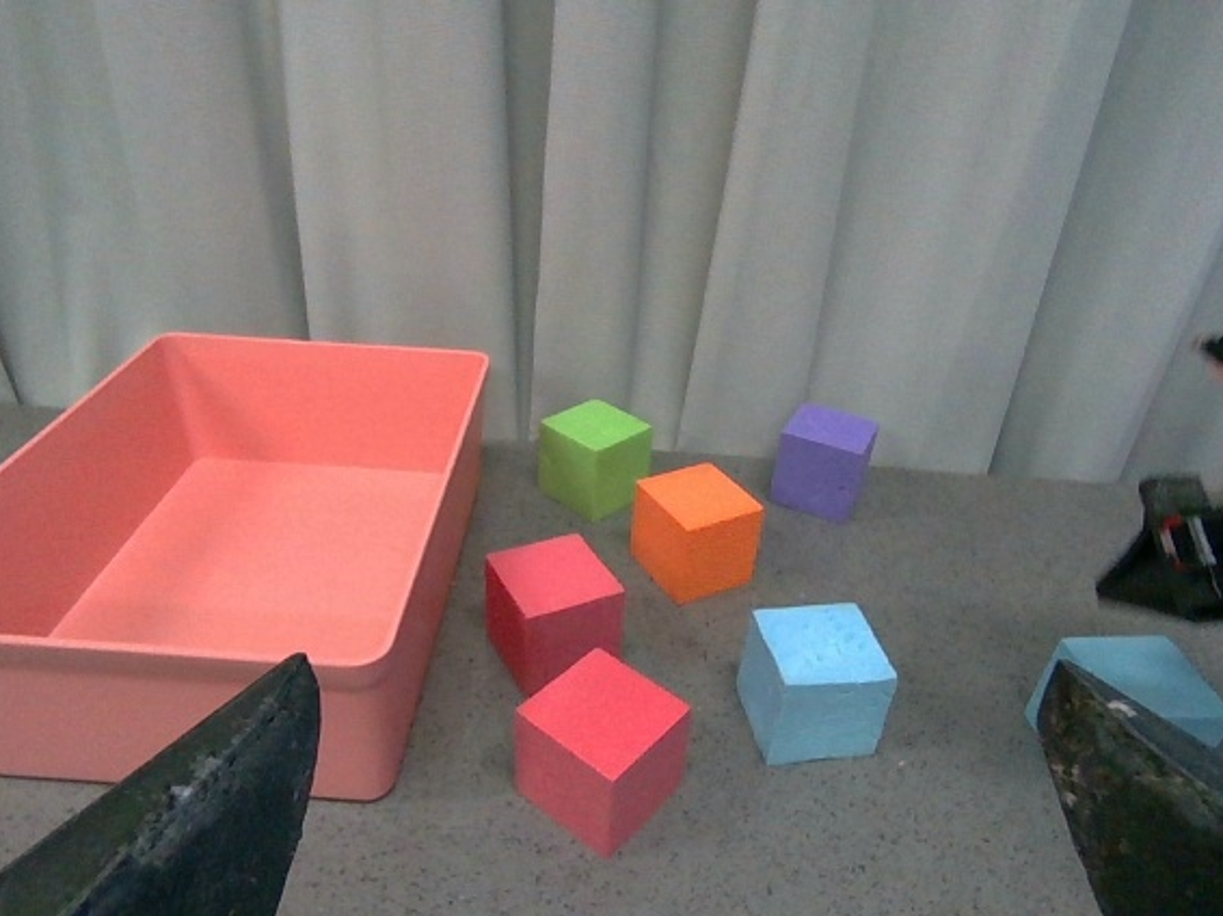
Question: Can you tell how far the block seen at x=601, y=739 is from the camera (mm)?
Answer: About 386 millimetres.

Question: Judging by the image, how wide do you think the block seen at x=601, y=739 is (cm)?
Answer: About 8.1 centimetres.

